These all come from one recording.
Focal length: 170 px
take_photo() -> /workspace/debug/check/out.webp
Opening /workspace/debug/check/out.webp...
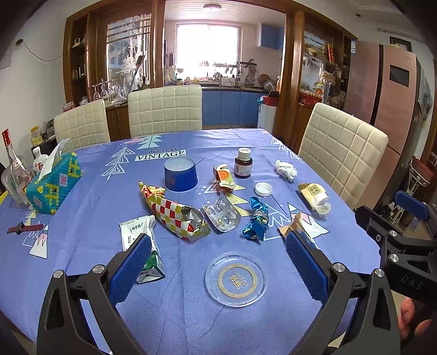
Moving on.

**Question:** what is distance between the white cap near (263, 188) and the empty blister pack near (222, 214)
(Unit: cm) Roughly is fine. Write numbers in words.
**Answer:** Twelve centimetres.

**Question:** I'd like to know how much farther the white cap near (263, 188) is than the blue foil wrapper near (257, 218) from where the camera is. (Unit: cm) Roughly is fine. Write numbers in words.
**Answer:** Ten centimetres.

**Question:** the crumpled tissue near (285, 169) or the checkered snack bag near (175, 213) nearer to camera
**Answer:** The checkered snack bag.

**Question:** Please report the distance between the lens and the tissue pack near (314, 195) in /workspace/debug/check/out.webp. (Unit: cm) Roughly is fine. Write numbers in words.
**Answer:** Thirty-three centimetres.

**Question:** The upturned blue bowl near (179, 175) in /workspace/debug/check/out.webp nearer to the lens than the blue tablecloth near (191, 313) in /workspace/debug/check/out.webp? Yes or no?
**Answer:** No.

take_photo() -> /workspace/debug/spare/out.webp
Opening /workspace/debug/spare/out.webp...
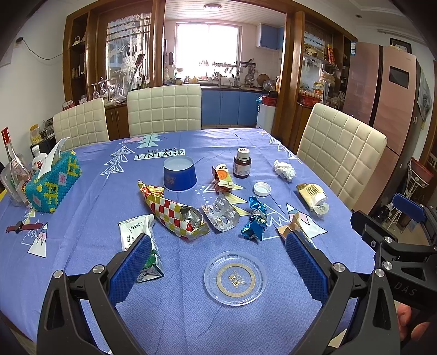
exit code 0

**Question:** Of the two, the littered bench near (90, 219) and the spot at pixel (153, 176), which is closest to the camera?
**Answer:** The littered bench near (90, 219).

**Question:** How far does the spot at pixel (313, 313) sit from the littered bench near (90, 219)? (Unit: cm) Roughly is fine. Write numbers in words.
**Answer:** Forty-five centimetres.

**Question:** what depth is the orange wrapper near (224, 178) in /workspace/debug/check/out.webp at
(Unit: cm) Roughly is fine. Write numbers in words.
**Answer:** Thirty-six centimetres.

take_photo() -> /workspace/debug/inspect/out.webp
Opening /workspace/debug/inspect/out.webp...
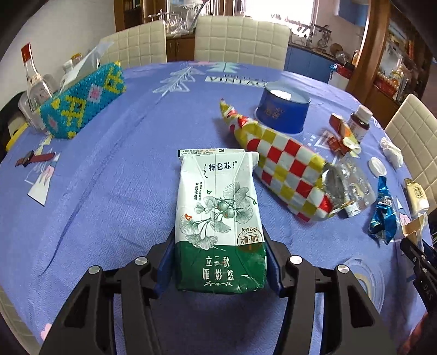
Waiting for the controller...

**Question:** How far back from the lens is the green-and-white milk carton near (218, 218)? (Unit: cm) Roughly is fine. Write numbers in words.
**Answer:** Ten centimetres.

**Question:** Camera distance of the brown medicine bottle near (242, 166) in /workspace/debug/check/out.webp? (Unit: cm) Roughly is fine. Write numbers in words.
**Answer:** Forty centimetres.

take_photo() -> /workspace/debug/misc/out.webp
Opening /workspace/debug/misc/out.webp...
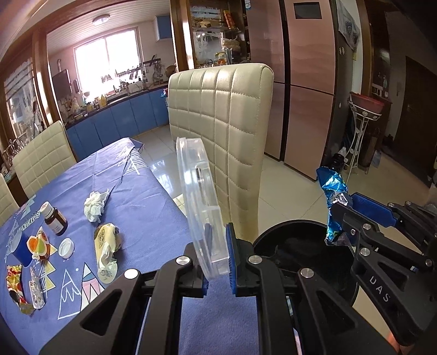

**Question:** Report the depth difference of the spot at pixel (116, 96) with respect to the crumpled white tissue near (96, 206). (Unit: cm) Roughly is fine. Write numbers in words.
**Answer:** Two hundred twenty-four centimetres.

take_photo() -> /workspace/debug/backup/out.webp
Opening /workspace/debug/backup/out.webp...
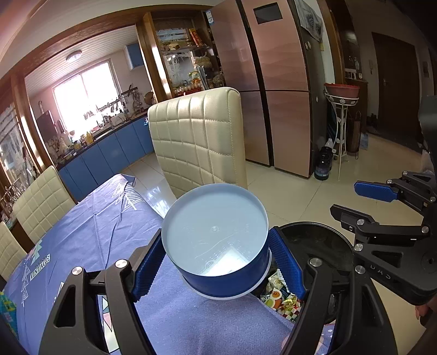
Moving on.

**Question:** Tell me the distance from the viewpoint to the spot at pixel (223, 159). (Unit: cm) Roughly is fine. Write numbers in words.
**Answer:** Thirty-three centimetres.

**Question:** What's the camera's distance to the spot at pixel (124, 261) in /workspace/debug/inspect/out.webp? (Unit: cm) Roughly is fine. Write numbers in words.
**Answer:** Twelve centimetres.

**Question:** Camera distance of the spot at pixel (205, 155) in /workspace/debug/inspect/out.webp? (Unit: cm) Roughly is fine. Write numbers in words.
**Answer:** Fourteen centimetres.

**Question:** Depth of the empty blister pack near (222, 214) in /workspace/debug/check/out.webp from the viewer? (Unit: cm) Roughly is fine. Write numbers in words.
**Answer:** Thirty-two centimetres.

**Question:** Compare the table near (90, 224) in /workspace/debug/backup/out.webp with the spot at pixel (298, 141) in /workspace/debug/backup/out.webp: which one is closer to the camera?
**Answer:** The table near (90, 224) in /workspace/debug/backup/out.webp.

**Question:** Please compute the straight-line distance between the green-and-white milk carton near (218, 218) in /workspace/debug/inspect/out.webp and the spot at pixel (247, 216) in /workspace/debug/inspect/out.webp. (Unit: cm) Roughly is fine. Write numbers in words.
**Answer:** Two centimetres.

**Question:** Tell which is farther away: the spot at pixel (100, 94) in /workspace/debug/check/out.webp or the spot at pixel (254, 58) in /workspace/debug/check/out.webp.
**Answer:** The spot at pixel (254, 58) in /workspace/debug/check/out.webp.

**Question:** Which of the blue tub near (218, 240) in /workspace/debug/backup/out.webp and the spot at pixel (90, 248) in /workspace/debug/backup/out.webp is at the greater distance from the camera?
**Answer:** The spot at pixel (90, 248) in /workspace/debug/backup/out.webp.

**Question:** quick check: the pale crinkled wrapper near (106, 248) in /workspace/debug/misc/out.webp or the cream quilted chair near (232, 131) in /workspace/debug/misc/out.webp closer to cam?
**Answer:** The pale crinkled wrapper.

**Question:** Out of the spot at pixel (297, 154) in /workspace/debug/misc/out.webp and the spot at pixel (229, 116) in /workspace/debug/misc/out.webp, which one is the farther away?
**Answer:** The spot at pixel (297, 154) in /workspace/debug/misc/out.webp.

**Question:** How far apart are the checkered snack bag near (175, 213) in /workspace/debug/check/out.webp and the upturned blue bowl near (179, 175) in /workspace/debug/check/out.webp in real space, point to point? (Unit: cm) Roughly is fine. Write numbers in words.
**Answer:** Eleven centimetres.

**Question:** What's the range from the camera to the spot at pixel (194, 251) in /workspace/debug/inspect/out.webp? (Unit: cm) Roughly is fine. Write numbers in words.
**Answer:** Nine centimetres.

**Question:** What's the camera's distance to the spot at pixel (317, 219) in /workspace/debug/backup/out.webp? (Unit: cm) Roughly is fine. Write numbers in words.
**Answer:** One hundred six centimetres.

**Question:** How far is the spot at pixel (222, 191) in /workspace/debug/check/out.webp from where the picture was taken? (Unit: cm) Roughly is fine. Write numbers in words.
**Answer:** Thirty-eight centimetres.

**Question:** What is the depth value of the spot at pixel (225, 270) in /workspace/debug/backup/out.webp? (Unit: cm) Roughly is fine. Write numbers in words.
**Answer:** Eight centimetres.

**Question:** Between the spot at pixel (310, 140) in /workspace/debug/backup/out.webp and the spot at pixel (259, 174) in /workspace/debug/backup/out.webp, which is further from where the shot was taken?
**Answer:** The spot at pixel (259, 174) in /workspace/debug/backup/out.webp.

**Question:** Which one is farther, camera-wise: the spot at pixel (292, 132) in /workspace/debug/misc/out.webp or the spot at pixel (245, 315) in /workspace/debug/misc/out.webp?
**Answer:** The spot at pixel (292, 132) in /workspace/debug/misc/out.webp.

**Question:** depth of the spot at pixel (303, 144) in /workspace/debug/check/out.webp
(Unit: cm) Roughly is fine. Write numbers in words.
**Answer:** Seventy-one centimetres.

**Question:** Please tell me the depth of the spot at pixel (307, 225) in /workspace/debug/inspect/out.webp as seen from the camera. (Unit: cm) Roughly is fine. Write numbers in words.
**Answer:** Fourteen centimetres.

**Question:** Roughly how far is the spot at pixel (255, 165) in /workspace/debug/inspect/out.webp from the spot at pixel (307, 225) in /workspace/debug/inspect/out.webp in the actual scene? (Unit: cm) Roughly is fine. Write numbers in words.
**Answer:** Eight centimetres.

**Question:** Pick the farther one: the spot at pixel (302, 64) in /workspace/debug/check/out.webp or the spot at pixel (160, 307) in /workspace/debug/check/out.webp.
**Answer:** The spot at pixel (302, 64) in /workspace/debug/check/out.webp.

